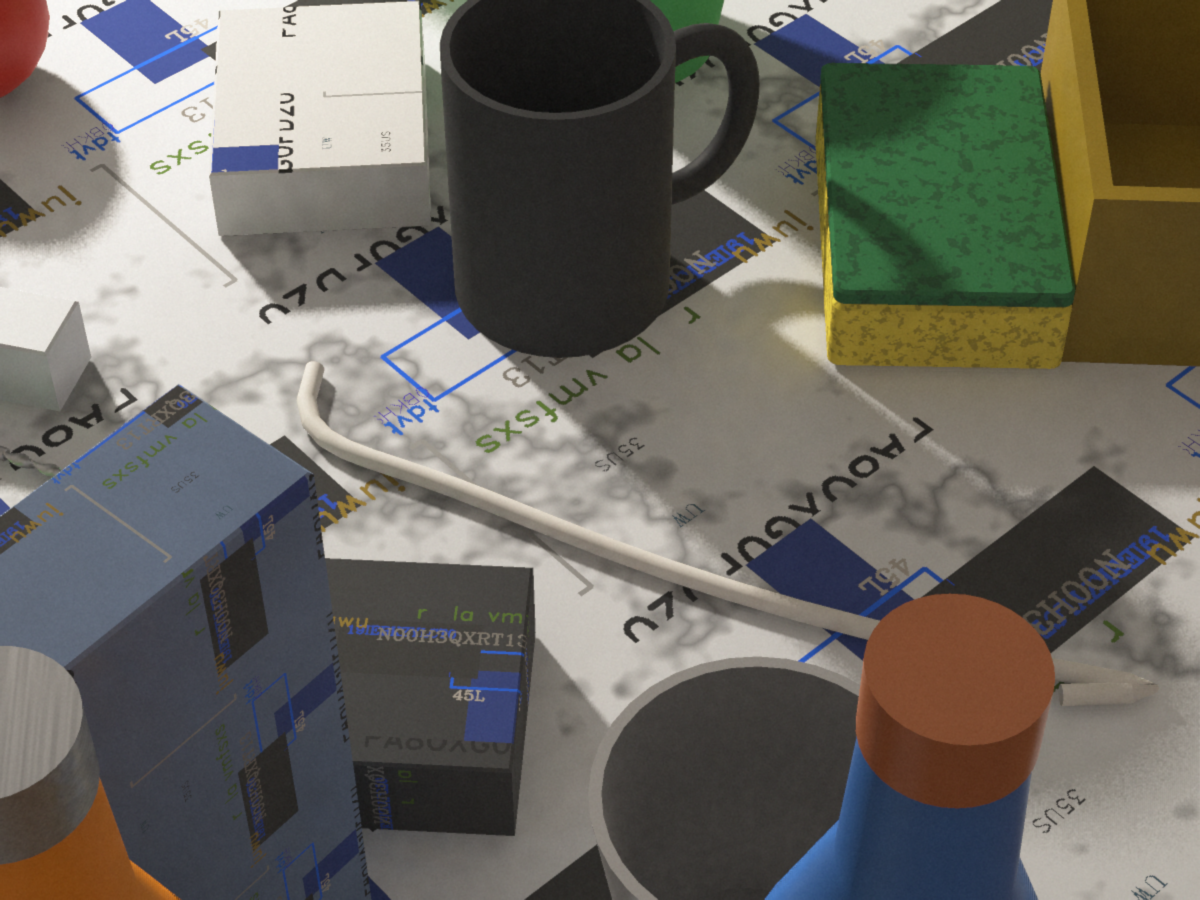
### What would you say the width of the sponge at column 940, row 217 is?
77 mm

